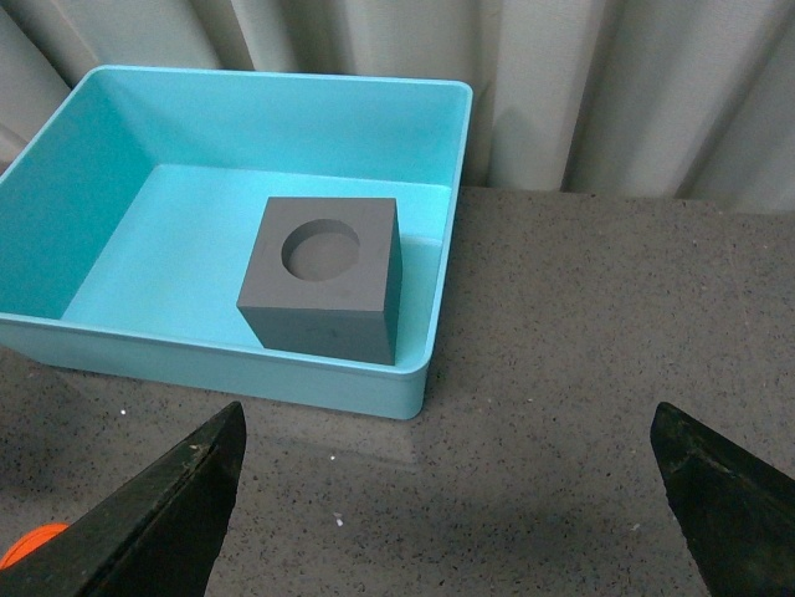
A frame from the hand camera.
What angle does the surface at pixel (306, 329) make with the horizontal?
around 89 degrees

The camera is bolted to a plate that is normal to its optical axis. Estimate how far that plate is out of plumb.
around 57 degrees

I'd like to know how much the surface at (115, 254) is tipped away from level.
around 2 degrees

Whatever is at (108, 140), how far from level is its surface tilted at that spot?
around 87 degrees

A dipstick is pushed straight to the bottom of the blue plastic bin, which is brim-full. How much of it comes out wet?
around 3.9 inches

